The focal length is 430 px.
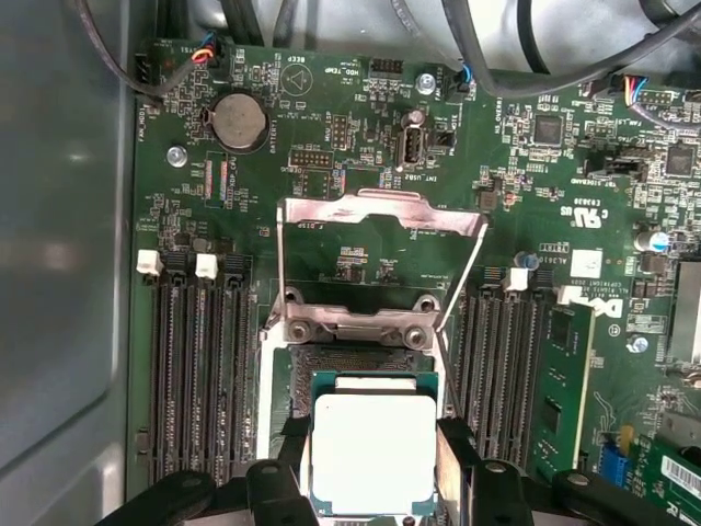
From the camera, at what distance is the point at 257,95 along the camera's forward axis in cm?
17.0

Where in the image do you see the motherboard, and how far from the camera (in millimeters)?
[329, 132], 173 millimeters

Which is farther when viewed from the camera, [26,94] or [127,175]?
[127,175]

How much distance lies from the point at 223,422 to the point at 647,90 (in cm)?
22.5

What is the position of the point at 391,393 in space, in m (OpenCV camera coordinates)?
(0.014, 0.043, 0.148)

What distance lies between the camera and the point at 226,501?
9.8 centimetres

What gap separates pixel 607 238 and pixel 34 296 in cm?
20.9

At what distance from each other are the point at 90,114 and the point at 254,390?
117 millimetres

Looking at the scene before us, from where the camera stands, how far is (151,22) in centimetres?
17.3

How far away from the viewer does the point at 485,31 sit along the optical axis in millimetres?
185

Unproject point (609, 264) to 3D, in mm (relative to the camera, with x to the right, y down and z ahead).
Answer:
(111, -2, 185)

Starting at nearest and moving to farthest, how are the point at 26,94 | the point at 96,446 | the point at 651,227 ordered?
the point at 26,94 < the point at 96,446 < the point at 651,227

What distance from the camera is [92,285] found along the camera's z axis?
0.150 m

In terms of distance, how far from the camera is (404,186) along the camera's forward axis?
6.96 inches

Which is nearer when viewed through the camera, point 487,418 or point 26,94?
point 26,94

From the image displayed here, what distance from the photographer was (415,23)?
0.185m

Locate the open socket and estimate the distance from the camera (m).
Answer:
(356, 367), 0.168 m

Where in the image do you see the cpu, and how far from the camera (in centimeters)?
(374,450), 14.7 centimeters

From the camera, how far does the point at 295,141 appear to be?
173 millimetres
